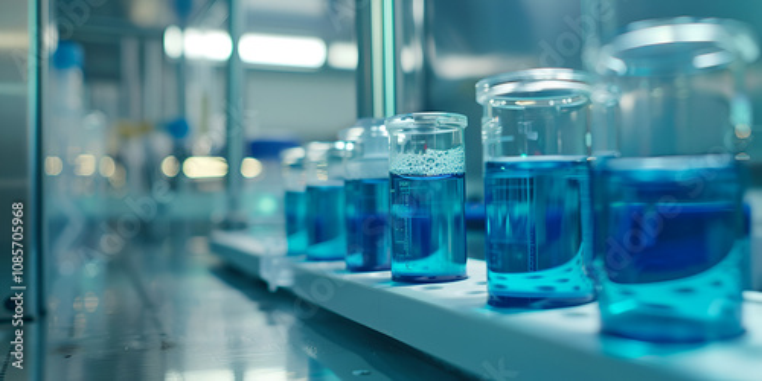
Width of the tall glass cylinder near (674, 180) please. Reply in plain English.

6 centimetres or so.

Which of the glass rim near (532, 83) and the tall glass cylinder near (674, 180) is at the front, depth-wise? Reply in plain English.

It looks like the tall glass cylinder is nearer.

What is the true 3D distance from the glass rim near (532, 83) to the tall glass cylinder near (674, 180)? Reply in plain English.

10 centimetres or so.

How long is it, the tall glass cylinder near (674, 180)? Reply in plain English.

It measures roughly 13 centimetres.

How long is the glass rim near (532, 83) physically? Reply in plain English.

It's about 6 centimetres long.

